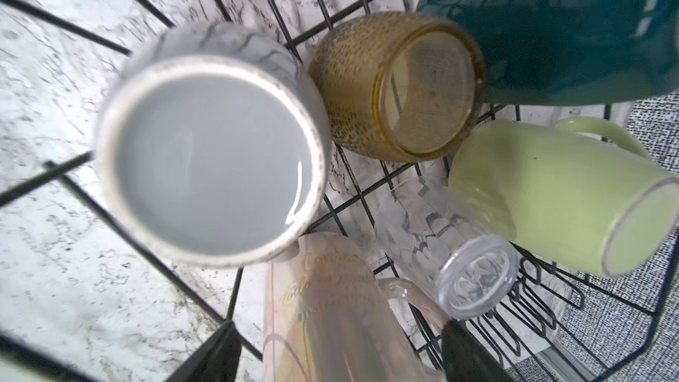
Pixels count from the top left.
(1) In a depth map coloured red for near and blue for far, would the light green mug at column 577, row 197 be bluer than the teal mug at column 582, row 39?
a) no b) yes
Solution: b
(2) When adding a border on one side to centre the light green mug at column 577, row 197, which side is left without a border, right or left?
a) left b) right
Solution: a
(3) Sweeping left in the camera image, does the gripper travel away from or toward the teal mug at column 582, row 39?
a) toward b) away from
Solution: b
